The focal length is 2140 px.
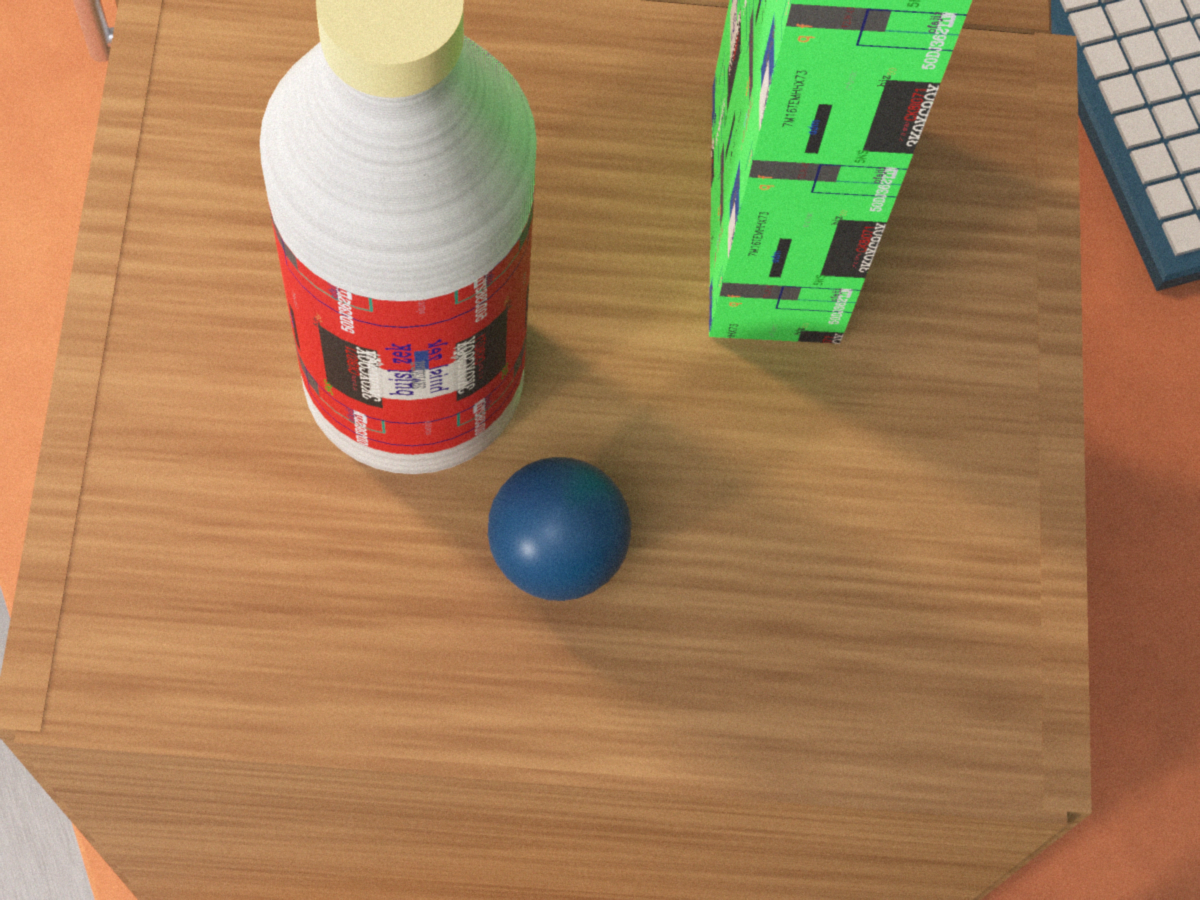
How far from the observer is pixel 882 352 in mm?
621

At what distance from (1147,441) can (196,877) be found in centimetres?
45.8

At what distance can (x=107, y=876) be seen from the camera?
0.850 meters

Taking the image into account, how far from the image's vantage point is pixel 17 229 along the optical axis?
951 mm

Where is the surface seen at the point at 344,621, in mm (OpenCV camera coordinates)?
(-70, 47, 583)

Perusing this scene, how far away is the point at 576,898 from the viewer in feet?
2.387

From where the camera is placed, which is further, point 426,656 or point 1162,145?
point 1162,145

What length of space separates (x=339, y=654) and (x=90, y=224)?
0.492 ft

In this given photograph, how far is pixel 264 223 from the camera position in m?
0.626

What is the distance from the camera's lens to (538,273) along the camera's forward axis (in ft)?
2.049

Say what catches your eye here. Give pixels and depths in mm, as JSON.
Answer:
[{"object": "ball", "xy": [559, 528], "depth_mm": 556}]

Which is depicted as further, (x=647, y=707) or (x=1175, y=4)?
(x=1175, y=4)

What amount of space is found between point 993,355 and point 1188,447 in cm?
35.3

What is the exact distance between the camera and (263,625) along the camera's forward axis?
0.581m

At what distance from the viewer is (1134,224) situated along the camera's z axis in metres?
0.973

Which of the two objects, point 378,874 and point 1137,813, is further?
point 1137,813

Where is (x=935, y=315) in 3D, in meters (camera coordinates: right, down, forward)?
(0.098, -0.039, 0.627)

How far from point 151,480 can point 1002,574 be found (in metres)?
0.239
